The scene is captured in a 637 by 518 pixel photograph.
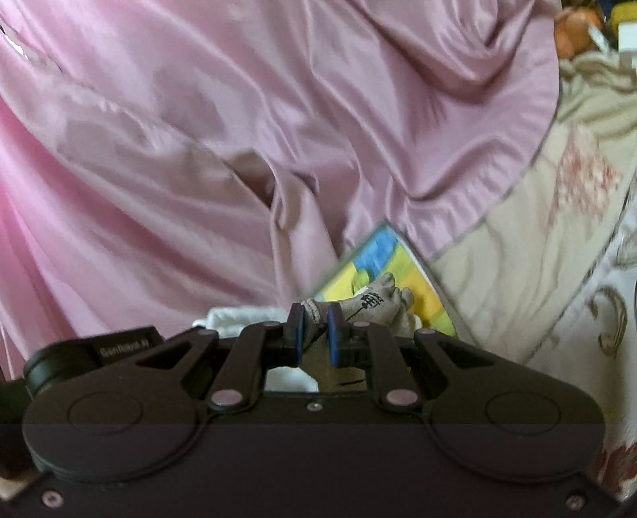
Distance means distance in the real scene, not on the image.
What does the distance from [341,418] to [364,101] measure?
0.34 meters

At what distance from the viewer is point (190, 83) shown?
38.3 cm

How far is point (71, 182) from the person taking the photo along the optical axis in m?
0.39

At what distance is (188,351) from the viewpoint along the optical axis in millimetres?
79

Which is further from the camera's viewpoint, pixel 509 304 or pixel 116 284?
pixel 116 284

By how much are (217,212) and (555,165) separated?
0.43 m

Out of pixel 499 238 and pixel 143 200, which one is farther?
pixel 143 200

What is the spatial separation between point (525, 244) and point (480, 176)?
112 millimetres

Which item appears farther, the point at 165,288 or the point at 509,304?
the point at 165,288

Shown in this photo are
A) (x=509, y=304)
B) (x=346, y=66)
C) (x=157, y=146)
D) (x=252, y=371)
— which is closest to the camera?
(x=252, y=371)

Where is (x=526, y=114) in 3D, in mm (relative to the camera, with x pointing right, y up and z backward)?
(228, 159, -246)

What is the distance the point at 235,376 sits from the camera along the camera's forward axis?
68 mm

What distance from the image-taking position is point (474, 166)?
0.31m

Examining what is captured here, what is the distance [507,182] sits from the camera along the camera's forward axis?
0.957 ft

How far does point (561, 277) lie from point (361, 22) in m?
0.34

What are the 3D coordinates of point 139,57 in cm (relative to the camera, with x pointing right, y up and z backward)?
(-33.1, 36.2, -36.9)

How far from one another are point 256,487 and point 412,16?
16.01 inches

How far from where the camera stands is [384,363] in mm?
74

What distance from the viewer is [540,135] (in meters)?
0.24

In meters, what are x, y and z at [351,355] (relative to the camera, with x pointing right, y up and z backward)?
(0.009, -0.031, -0.091)

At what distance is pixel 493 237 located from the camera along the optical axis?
0.27 meters

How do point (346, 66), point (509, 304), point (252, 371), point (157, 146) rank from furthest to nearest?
point (157, 146), point (346, 66), point (509, 304), point (252, 371)

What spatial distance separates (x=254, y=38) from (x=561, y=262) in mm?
432
